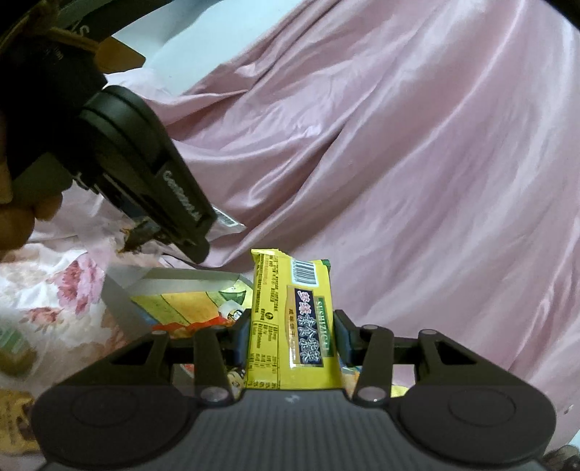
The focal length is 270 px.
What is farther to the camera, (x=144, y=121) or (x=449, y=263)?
(x=449, y=263)

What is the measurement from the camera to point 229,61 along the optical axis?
1.301ft

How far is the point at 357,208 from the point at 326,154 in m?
0.14

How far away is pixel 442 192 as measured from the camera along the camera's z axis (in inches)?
16.73

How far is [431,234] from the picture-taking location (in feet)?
1.35

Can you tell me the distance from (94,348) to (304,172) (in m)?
0.39

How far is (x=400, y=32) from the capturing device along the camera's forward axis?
43.2 centimetres

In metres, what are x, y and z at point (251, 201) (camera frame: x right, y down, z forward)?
(-0.065, -0.077, 0.410)

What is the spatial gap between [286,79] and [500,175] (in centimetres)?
43.6

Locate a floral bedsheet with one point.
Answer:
[72, 282]

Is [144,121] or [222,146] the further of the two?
[222,146]

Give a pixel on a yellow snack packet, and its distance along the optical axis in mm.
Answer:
(290, 319), 127 mm

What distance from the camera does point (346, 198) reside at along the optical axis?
49.6 cm

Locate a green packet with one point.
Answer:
[14, 351]

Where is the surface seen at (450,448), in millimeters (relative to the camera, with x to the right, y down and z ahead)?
(29, 37, 33)

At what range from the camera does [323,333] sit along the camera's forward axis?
12.4 cm

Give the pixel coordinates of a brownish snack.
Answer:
[14,416]

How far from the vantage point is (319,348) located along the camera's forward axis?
0.12 meters

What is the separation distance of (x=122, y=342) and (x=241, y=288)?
0.22m

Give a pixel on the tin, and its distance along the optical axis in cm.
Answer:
(119,300), 19.3 cm

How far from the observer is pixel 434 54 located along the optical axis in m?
0.36

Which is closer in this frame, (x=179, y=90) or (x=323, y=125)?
(x=323, y=125)
